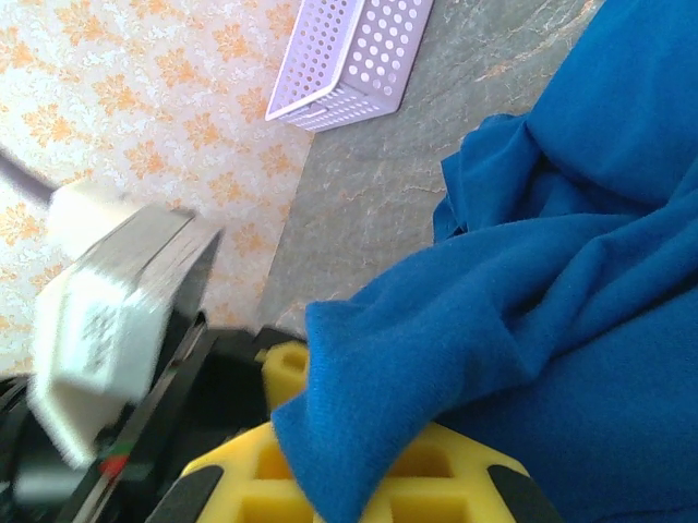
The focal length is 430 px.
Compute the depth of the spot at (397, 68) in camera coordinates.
About 45.6 centimetres.
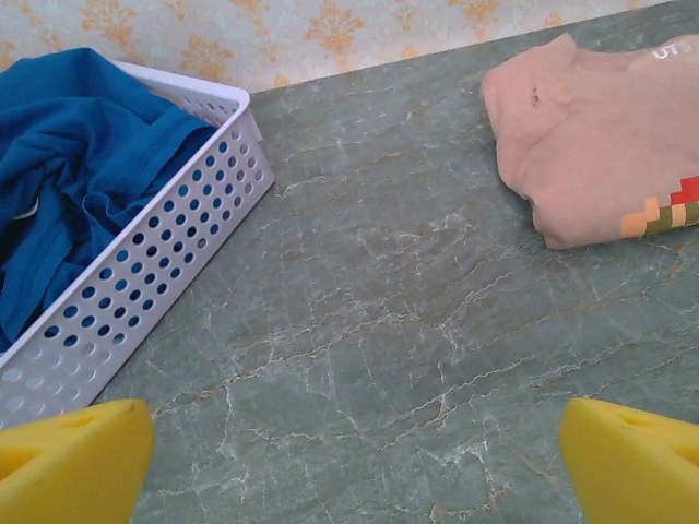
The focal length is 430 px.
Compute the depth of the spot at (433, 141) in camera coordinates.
About 35.8 centimetres.
